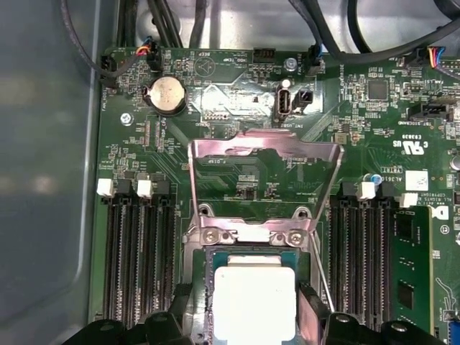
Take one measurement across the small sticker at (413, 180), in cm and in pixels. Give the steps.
Actual span: about 1.3 cm
Edge pixels: (405, 180), (428, 180)
Apparent span = 428 - 405 = 23 px
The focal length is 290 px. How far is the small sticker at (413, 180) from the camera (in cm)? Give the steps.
Distance from the camera = focal length * actual span / apparent span = 290 * 1.3 / 23 = 16.4 cm
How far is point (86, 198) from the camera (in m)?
0.15
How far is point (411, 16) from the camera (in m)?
0.18
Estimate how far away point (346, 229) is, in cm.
15.8
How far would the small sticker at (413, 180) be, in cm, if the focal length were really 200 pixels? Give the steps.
Distance from the camera = focal length * actual span / apparent span = 200 * 1.3 / 23 = 11.3 cm
